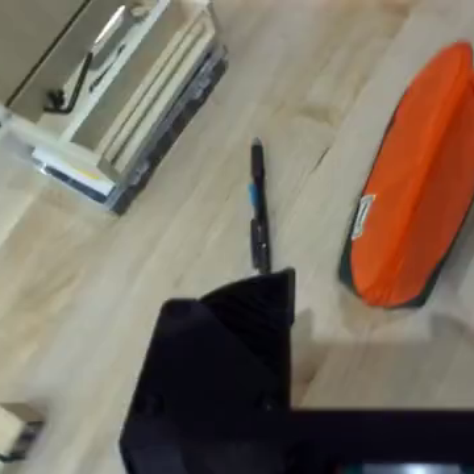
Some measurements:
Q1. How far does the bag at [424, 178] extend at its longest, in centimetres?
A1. 19.2

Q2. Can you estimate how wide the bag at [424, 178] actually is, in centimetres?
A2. 8.2

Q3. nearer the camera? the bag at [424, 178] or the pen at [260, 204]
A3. bag

